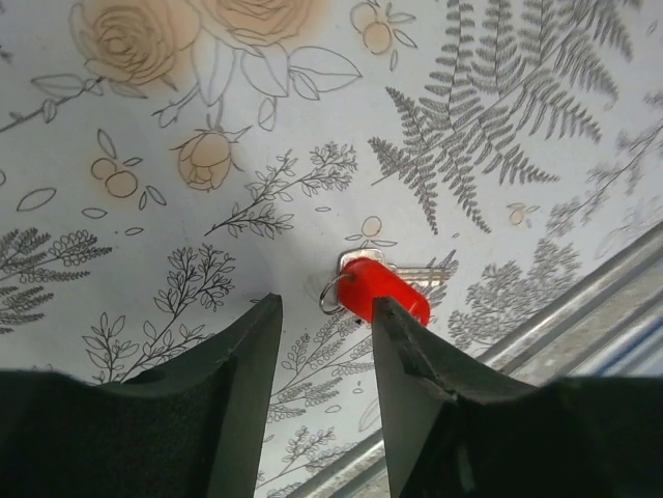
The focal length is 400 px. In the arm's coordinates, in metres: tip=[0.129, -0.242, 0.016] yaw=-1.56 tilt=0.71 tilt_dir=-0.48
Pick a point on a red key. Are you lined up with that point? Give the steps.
Red key: at (369, 280)
Going straight down, the gripper lands at: (316, 297)
Error right in the image ~ 0.019 m
Error up in the image ~ 0.007 m
Image right, in the arm's axes = (cos(yaw), sin(yaw)) = (cos(-1.56), sin(-1.56)) = (0.011, -1.000)
Image up, in the arm's axes = (-sin(yaw), cos(yaw)) = (1.000, 0.011)
Move = error right * image right + error up * image up = 0.019 * (0.011, -1.000) + 0.007 * (1.000, 0.011) = (0.007, -0.019) m
Goal = tip + move = (0.129, -0.242) + (0.007, -0.019) = (0.136, -0.261) m
Distance to move = sqrt(0.007**2 + (-0.019)**2) = 0.02025 m
Lined up (within 0.02 m)? 0.02025 >= 0.02, so no
